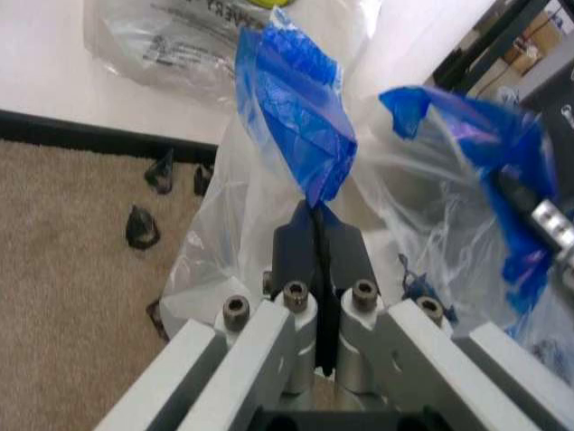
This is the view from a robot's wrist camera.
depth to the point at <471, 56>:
46.4 inches.
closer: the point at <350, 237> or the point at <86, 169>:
The point at <350, 237>.
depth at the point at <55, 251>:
18.1 inches.
